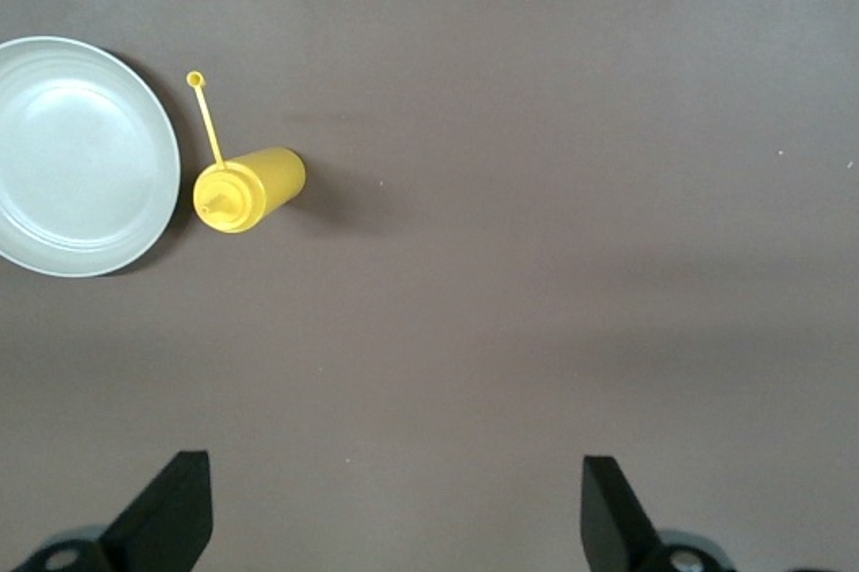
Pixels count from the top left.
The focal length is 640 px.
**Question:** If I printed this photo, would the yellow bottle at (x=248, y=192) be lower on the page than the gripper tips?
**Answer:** No.

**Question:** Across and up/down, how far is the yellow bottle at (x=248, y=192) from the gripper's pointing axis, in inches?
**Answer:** Move 4.5 inches left and 2.4 inches up.

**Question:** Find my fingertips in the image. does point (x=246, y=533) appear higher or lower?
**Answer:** In the image, point (x=246, y=533) appears lower than the fingertips.

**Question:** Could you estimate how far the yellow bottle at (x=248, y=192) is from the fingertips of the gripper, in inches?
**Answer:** 11.3 inches from the fingertips.

